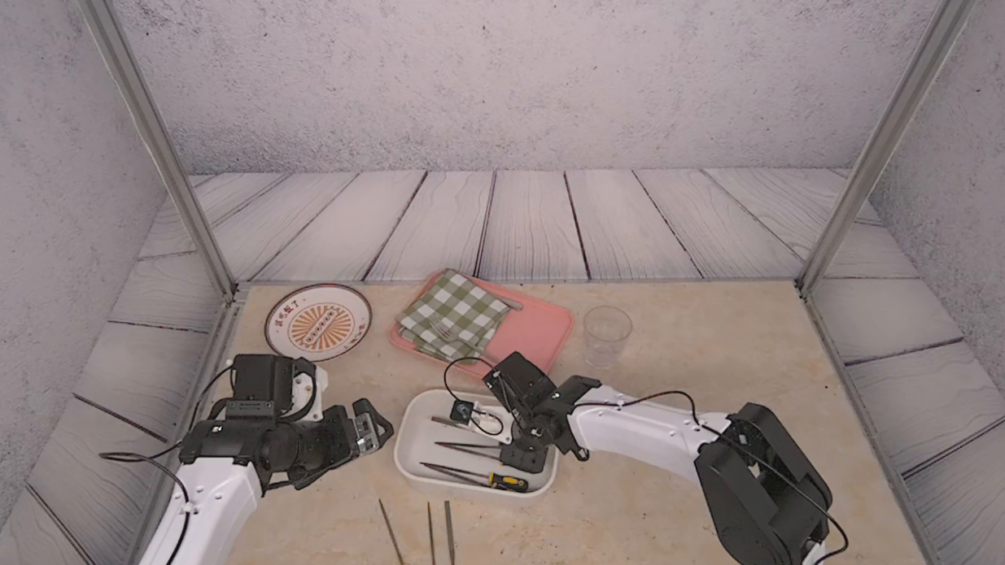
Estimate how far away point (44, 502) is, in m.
0.757
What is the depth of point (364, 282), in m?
1.267
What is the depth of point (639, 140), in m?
1.038
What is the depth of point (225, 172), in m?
1.075
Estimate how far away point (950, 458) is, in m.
0.906
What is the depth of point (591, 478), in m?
0.968
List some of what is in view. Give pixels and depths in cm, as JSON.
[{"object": "round patterned plate", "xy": [320, 320], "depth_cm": 117.5}, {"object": "green checkered cloth", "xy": [454, 316], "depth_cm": 116.0}, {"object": "clear plastic cup", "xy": [605, 327], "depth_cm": 111.8}]
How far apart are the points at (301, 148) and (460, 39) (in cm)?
33.0
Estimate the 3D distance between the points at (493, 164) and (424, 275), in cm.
28.4
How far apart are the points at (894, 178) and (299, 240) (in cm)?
105.8
